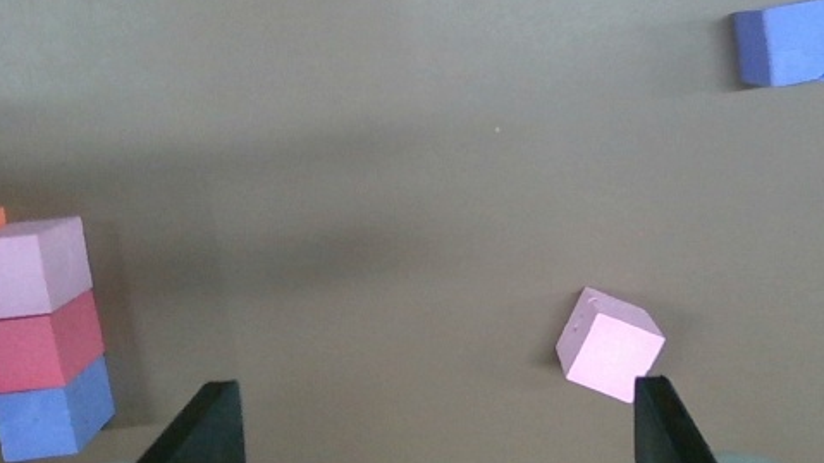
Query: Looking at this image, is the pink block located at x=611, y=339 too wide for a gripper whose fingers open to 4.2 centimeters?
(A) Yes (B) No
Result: A
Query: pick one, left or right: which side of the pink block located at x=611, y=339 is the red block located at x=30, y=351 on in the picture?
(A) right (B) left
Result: B
